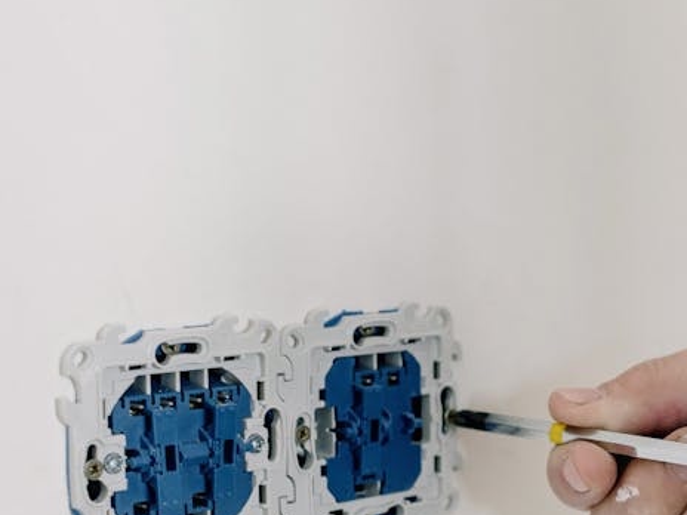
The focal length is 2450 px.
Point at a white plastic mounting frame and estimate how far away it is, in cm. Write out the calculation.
Pixel: (253, 437)
Edge pixels: (67, 481), (452, 394)
Size in the image = sqrt((452 - 67)**2 + (481 - 394)**2) = 395 px
Actual size ~ 12.0 cm
Depth = focal length * actual size / size in the image = 2450 * 12.0 / 395 = 74.4 cm
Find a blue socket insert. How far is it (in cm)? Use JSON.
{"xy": [184, 450], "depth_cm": 72.4}
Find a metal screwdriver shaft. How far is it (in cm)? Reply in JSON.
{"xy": [584, 434], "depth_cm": 77.6}
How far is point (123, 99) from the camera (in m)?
0.71
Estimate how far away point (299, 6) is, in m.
0.74
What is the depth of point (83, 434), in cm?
70.2
